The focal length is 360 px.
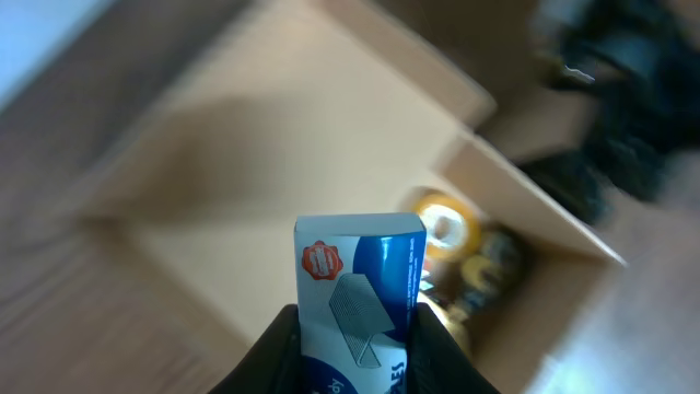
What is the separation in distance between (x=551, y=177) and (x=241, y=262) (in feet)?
0.650

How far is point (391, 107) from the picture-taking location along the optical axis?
0.234m

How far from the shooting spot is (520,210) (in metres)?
0.265

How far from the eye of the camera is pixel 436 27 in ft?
1.142

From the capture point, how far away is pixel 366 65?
0.236 metres

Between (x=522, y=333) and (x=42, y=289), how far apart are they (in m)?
0.396

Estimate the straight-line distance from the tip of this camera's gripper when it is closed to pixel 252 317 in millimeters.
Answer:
138

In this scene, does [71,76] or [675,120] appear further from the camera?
[71,76]

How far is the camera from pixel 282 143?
0.227 metres

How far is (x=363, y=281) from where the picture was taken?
0.073 metres

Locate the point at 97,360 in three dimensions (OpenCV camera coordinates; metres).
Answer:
(-0.216, 0.138, 0.297)

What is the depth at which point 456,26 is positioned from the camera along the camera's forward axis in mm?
349

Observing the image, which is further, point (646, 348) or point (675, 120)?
point (646, 348)

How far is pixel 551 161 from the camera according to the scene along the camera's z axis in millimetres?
217

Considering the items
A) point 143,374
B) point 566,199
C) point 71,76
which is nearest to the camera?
point 566,199

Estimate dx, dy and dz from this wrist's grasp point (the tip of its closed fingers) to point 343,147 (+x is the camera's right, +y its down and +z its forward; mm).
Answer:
(-5, -66, 134)

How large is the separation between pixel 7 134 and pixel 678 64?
499mm

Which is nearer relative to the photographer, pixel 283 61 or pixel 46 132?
pixel 283 61

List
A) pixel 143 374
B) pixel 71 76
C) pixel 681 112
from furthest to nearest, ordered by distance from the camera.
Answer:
pixel 71 76 > pixel 143 374 > pixel 681 112

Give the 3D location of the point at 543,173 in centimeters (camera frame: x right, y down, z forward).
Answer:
(11.9, -1.5, 22.0)

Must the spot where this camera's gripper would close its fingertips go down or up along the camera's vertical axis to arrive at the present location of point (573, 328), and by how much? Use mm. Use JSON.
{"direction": "down", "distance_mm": 52}

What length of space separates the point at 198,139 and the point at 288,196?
6.7cm

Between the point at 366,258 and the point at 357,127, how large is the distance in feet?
0.556

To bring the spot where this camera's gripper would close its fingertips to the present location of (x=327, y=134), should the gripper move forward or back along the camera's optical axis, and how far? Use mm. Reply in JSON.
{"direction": "forward", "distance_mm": 134}

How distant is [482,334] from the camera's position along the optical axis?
302 millimetres

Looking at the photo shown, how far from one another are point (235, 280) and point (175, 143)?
0.094m

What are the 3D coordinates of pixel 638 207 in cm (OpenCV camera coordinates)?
(27.6, 1.0, 34.0)
